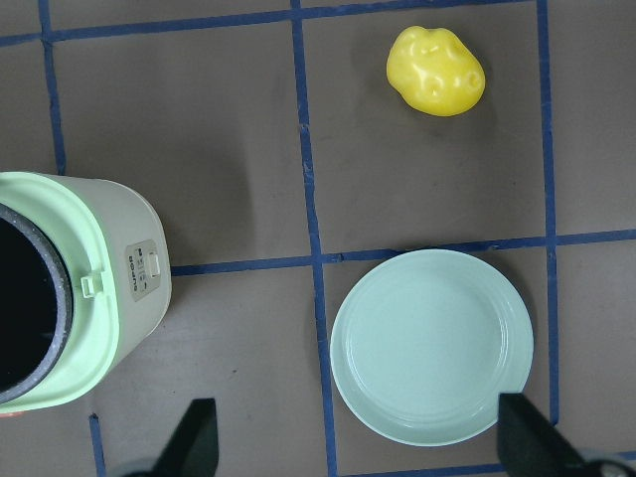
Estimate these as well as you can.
i wonder if the pepper at column 436, row 70 is wider than 40 millimetres
Write 1 for yes and 0 for no.
Answer:
1
Depth to the pepper at column 436, row 70, please. Reply in plain English.
Answer:
From the lens, the pepper at column 436, row 70 is about 406 millimetres away.
Depth estimate for the small control panel at column 144, row 273, please. Reply in plain English.
Answer:
Along the camera's viewing axis, the small control panel at column 144, row 273 is 371 millimetres out.
Please tell me the depth of the cooker at column 94, row 249 as seen from the camera. Reply in plain English.
Answer:
The z-distance from the camera to the cooker at column 94, row 249 is 309 millimetres.
